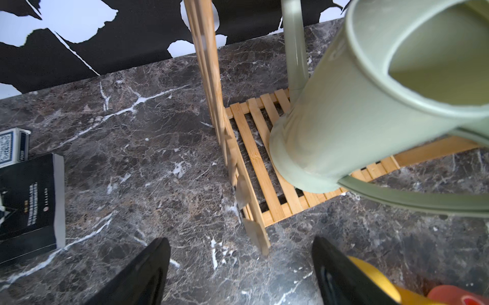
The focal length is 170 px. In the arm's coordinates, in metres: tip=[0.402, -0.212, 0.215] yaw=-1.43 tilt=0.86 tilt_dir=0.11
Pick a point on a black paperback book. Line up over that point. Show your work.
Black paperback book: at (41, 174)
Spot straight below the gripper: (236, 230)
Error right in the image ≈ -0.321 m
Error up in the image ≈ 0.082 m
Image right, in the arm's axes = (cos(yaw), sin(yaw)) = (cos(-1.43), sin(-1.43)) = (0.140, -0.990)
Image up, in the arm's axes = (-sin(yaw), cos(yaw)) = (0.990, 0.140)
Move = error right × image right + error up × image up = -0.321 × (0.140, -0.990) + 0.082 × (0.990, 0.140) = (0.036, 0.329) m
Goal = tip + move = (0.402, -0.212) + (0.036, 0.329) = (0.438, 0.117) m
Distance to move = √(0.036² + 0.329²) = 0.331 m
Lined up before moving (within 0.02 m)? 0.331 ≥ 0.02, so no
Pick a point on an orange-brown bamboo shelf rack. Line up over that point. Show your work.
Orange-brown bamboo shelf rack: at (388, 163)
Spot straight below the gripper: (236, 230)
Error right in the image ≈ 0.267 m
Error up in the image ≈ 0.100 m
Image right, in the arm's axes = (cos(yaw), sin(yaw)) = (cos(-1.43), sin(-1.43)) = (0.140, -0.990)
Image up, in the arm's axes = (-sin(yaw), cos(yaw)) = (0.990, 0.140)
Move = error right × image right + error up × image up = 0.267 × (0.140, -0.990) + 0.100 × (0.990, 0.140) = (0.136, -0.250) m
Goal = tip + move = (0.402, -0.212) + (0.136, -0.250) = (0.538, -0.462) m
Distance to move = √(0.136² + (-0.250)²) = 0.285 m
Lined up before moving (within 0.02 m)? 0.285 ≥ 0.02, so no
